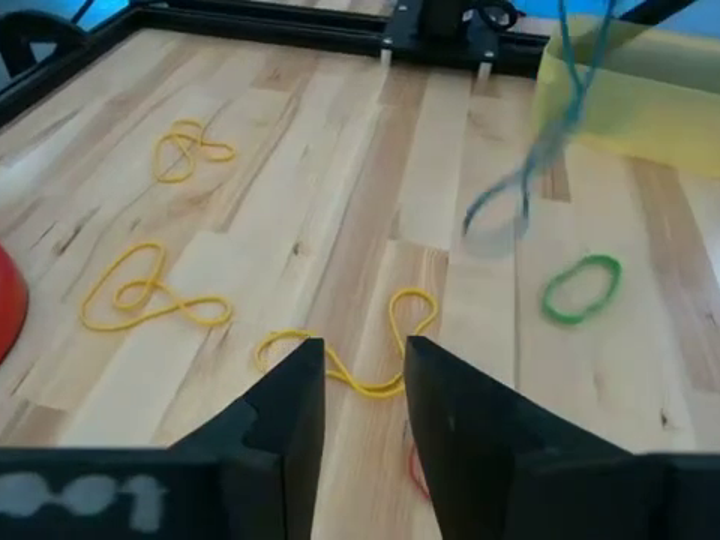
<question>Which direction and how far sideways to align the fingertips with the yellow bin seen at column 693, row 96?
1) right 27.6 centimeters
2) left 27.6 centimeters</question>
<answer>1</answer>
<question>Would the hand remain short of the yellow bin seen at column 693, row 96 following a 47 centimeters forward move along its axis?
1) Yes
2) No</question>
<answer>2</answer>
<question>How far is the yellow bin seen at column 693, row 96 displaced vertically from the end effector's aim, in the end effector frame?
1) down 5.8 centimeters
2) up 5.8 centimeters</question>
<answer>2</answer>
